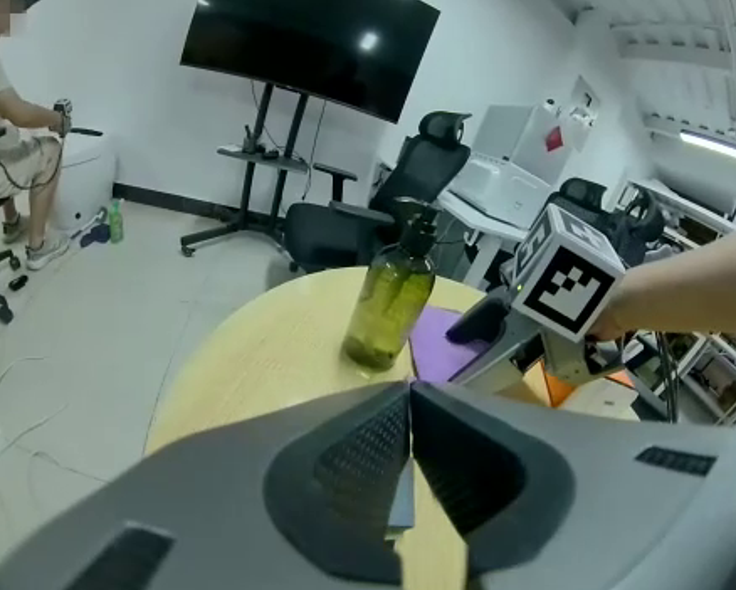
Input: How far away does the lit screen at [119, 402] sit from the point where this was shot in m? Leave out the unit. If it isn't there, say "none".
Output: none
Input: Find a large dark screen and give the pixel. If it isn't there, say "none".
Output: [308, 29]
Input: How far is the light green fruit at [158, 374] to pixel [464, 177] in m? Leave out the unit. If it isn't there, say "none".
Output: none
